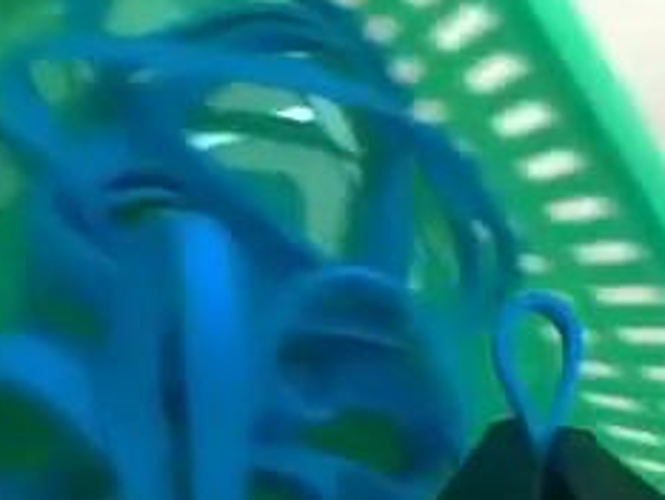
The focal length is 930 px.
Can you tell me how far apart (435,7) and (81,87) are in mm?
60

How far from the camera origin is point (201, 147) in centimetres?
15.5

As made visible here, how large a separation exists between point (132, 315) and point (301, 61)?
4.7cm

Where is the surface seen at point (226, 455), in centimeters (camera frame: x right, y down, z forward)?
(-1.4, 2.9, 13.1)

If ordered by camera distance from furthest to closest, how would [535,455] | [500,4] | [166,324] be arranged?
[500,4], [166,324], [535,455]

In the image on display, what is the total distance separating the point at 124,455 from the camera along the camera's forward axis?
0.433ft

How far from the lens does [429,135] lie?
0.484ft

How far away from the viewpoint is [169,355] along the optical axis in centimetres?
13.4

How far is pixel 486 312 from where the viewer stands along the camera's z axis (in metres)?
0.15

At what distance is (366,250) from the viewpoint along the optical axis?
0.490 ft

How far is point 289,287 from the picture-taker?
14.1cm

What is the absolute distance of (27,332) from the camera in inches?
5.78

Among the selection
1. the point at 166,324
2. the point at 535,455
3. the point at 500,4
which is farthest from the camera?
the point at 500,4

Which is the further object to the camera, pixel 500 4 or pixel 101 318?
pixel 500 4

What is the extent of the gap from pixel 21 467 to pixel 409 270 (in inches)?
2.63

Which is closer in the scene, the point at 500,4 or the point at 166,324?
the point at 166,324

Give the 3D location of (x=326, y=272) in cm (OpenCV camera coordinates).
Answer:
(0.0, 0.3, 14.0)

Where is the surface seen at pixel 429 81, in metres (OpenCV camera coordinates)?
(0.017, -0.029, 0.162)

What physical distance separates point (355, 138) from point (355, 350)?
36 millimetres

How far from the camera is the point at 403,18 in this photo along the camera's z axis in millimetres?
162

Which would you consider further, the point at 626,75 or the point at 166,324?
the point at 626,75

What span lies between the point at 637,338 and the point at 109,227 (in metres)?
0.10
